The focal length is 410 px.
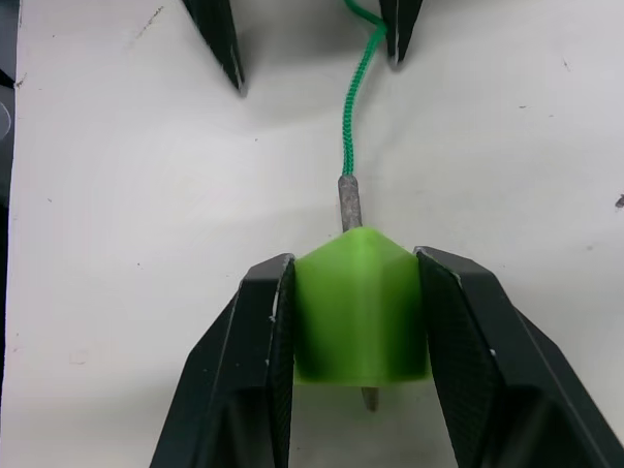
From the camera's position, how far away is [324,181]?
0.110 metres

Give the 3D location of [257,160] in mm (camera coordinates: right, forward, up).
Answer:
(-15, 113, 20)

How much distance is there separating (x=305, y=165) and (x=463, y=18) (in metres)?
0.073

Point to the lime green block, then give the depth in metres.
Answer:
[356,306], 0.079 metres

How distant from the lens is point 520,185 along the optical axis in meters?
0.107

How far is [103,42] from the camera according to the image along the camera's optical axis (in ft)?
0.433

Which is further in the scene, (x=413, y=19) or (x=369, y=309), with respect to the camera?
(x=413, y=19)

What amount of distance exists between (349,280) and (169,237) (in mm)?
52

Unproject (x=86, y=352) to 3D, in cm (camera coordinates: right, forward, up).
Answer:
(-5.5, 9.8, -2.9)

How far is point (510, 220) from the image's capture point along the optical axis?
104mm

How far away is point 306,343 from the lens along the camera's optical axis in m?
0.086

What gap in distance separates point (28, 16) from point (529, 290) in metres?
0.178

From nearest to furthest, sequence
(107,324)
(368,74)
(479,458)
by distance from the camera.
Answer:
(479,458)
(107,324)
(368,74)

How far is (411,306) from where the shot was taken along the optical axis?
86 millimetres

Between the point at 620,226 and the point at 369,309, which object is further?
the point at 620,226

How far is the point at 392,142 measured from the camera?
11.3 cm

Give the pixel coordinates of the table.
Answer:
[122,195]

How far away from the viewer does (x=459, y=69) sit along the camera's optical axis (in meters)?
0.121

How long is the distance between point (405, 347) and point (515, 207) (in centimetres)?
5.1

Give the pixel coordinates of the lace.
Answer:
[347, 123]
